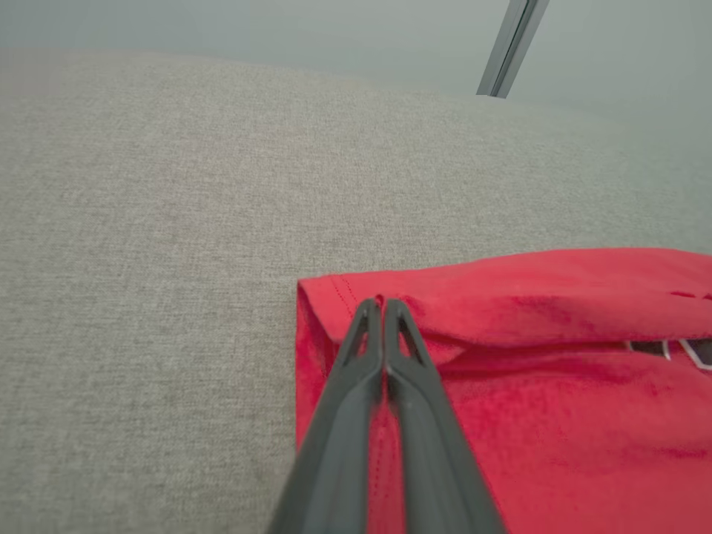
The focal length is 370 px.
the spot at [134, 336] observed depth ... 148mm.
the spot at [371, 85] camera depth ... 345mm.
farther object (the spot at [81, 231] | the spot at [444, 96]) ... The spot at [444, 96].
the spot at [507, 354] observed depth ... 143mm.
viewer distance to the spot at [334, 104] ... 295mm.
